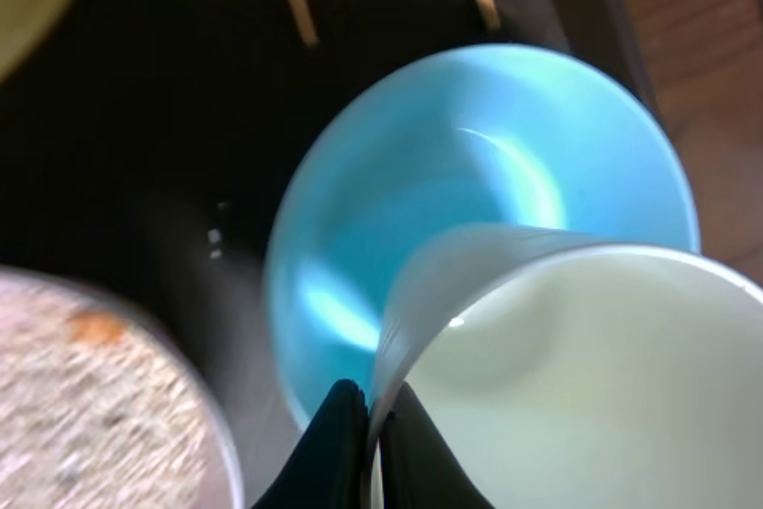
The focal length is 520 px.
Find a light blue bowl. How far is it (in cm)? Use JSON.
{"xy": [498, 135], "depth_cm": 16.4}
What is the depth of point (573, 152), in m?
0.16
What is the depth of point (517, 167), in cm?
16.9
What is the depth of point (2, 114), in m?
0.14
